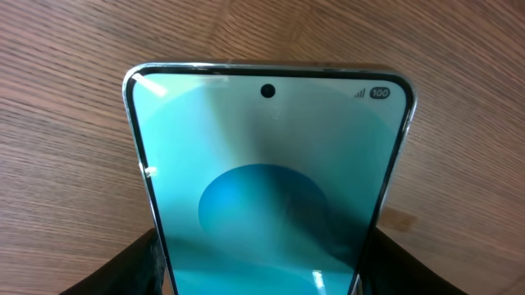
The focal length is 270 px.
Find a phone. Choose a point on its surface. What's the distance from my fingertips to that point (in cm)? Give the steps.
Where the fingertips would meet: pixel (260, 242), depth ≈ 9.5 cm
Phone: pixel (268, 140), depth ≈ 6.6 cm
Ahead = object depth - fingertip depth = 6.6 - 9.5 = -2.9 cm
Right of the fingertips ≈ 0.2 cm
Down from the fingertips ≈ -3.6 cm
Total distance = √(ahead² + right² + down²) = √((-2.9)² + 0.2² + (-3.6)²) = 4.6 cm
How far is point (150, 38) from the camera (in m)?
0.122
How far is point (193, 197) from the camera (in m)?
0.074
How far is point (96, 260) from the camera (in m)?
0.165
